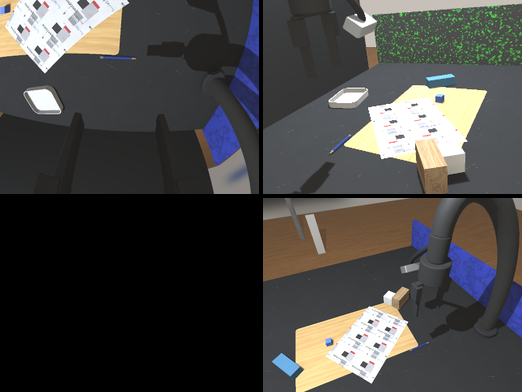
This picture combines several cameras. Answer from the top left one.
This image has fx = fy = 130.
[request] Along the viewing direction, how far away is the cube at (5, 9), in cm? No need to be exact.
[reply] I'd say 15 centimeters.
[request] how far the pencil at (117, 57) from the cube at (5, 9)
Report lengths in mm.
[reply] Roughly 349 millimeters.
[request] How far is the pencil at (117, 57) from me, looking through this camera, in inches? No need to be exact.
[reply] I'd estimate 11 inches.
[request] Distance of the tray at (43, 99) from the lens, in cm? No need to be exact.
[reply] About 37 centimeters.
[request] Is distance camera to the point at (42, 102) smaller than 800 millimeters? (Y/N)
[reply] Y
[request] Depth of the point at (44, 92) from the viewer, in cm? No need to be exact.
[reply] Looks like 34 centimeters.
